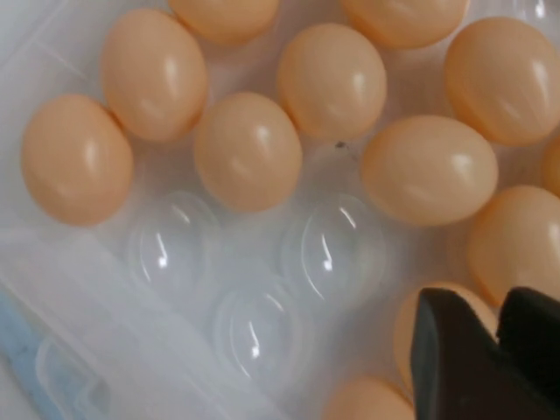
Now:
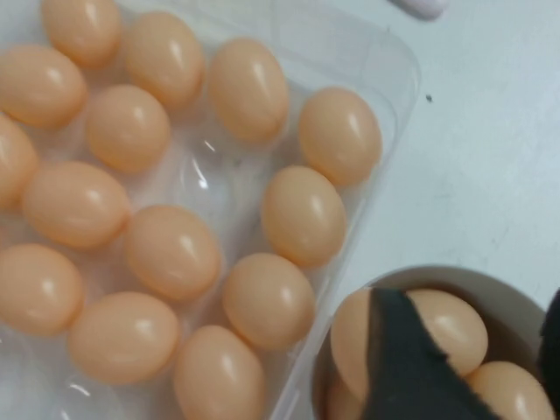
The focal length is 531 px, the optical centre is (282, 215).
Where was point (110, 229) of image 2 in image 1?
[437, 30]
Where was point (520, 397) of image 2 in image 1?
out of view
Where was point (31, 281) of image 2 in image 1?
[341, 69]
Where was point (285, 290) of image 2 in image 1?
out of view
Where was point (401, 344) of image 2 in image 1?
on the gripper
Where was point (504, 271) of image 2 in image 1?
out of view
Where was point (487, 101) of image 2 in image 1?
out of view
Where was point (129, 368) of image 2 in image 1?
[436, 206]
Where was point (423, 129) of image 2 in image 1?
out of view
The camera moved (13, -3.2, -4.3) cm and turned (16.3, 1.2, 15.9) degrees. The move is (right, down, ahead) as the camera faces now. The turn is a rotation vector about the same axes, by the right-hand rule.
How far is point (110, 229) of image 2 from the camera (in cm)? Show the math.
Match in image 1: (437, 30)
Lens distortion: small
Without the rotation = (437, 30) rotated by (-16.3, -1.2, -15.9) degrees = (383, 156)
Parallax in x = 383 − 110 = 273 px
Pixels from centre = 383 − 282 = 101 px
Depth = (focal length × move right − pixels from centre × move ahead) ÷ parallax = (531 × 13 − 101 × (-4.3)) ÷ 273 = (6903 − (-434.3)) ÷ 273 = 7337.3 ÷ 273 = 26.9 cm
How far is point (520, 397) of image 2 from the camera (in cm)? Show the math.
Match in image 1: out of view, so can't triangulate
Estimated depth ≈ 23.4 cm
